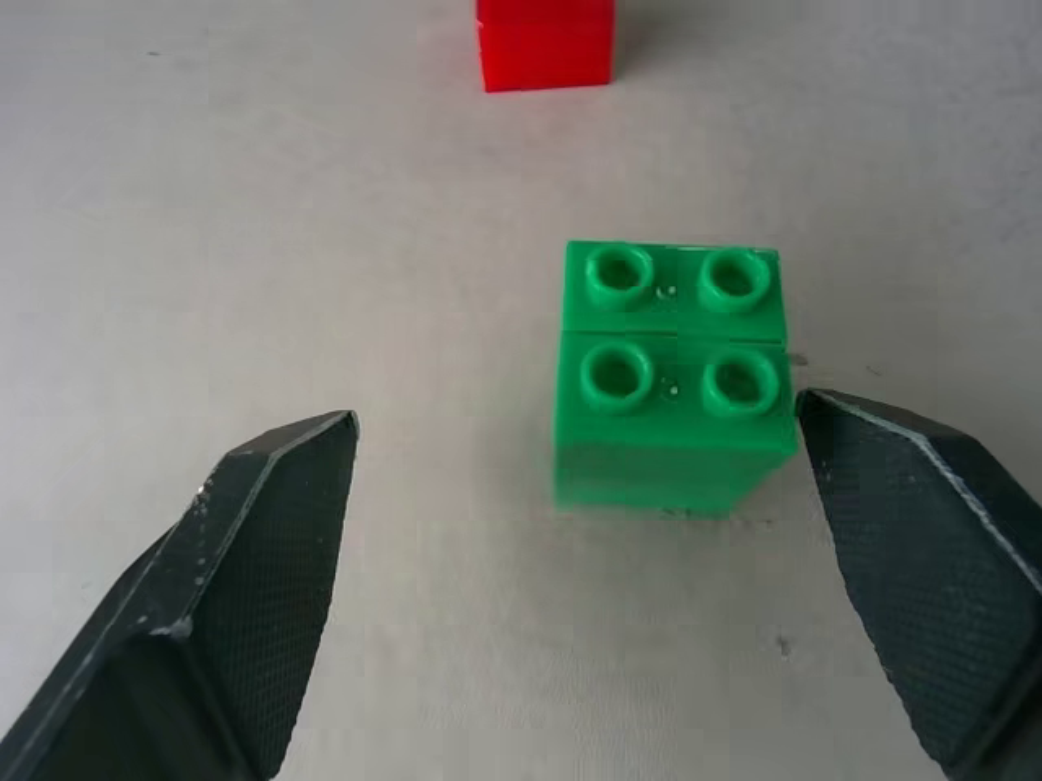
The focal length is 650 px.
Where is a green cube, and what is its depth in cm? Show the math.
Position in the image: (669, 373)
Edge pixels: (557, 374), (791, 385)
Size in pixels = √((791 − 557)² + (385 − 374)²) = 234 px
Real size ≈ 3.1 cm
Distance = focal length × real size ÷ size in pixels = 650 × 3.1 ÷ 234 = 8.6 cm
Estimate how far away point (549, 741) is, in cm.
9.6
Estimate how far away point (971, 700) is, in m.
0.063
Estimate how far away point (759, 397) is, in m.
0.084
